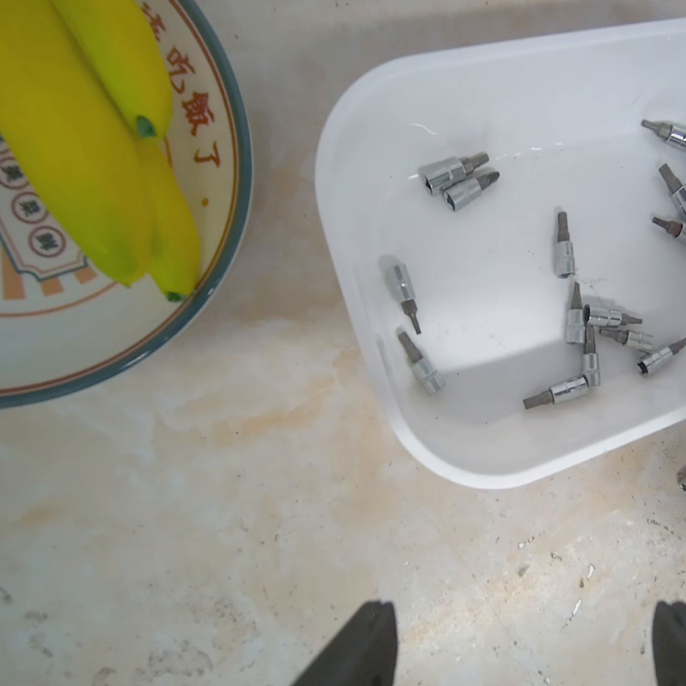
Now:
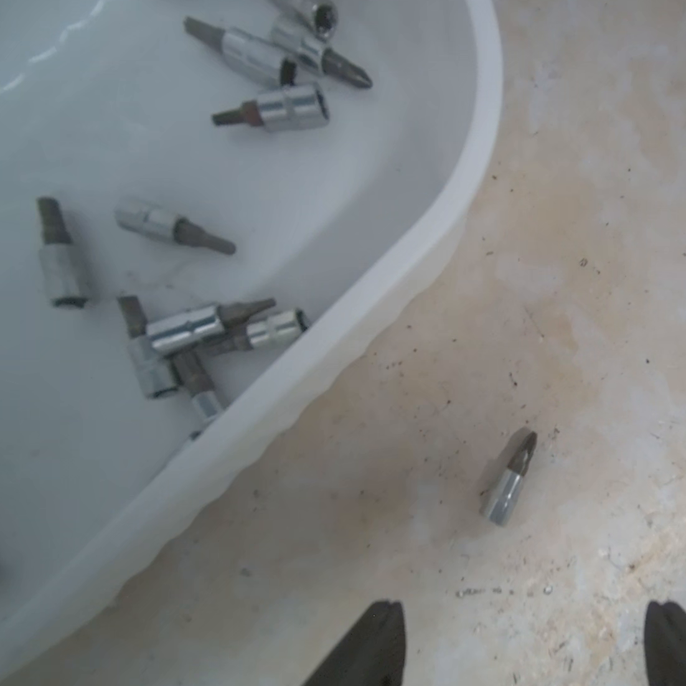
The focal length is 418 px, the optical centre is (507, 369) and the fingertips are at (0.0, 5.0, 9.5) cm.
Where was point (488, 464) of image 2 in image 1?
out of view
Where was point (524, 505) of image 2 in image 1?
out of view
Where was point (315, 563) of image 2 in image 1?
[591, 466]
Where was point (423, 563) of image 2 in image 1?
[639, 495]
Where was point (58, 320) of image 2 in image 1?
[533, 270]
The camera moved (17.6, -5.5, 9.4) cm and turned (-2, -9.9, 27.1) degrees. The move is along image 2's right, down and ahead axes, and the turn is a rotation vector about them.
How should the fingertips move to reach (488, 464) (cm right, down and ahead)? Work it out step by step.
Match in image 1: out of view, so can't triangulate
Depth ≈ 14.9 cm
Right of the camera ≈ -0.7 cm
Down from the camera ≈ 3.2 cm
From the fingertips = (right, down, depth) - fingertips = (-0.7, 3.2, 14.9) - (0.0, 5.0, 9.5) = (-0.7, -1.8, 5.4) cm
Between the fingers? no
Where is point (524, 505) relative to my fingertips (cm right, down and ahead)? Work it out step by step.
Match in image 1: out of view, so can't triangulate
Depth ≈ 15.0 cm
Right of the camera ≈ 0.6 cm
Down from the camera ≈ 4.6 cm
From the fingertips = (right, down, depth) - fingertips = (0.6, 4.6, 15.0) - (0.0, 5.0, 9.5) = (0.6, -0.4, 5.5) cm
Between the fingers? no
